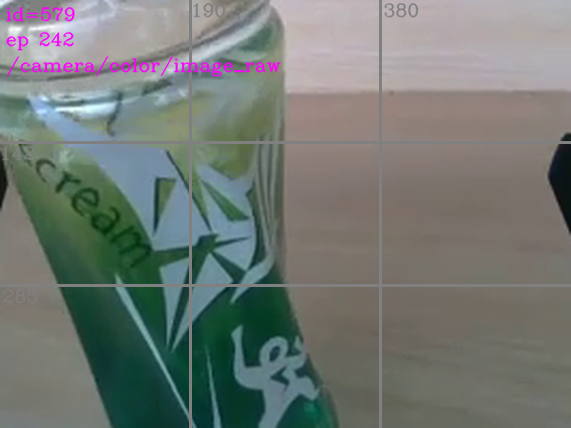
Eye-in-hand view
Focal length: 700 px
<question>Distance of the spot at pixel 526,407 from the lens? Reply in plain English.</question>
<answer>Around 24.8 cm.</answer>
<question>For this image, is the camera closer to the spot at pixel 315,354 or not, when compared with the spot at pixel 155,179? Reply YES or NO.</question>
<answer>NO</answer>
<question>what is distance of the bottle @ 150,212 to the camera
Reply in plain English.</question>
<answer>Depth: 13.6 cm.</answer>
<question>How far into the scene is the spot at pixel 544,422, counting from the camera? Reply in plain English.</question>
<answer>Estimated at 24.2 cm.</answer>
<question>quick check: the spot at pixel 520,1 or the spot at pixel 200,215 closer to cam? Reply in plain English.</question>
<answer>The spot at pixel 200,215 sits closer.</answer>
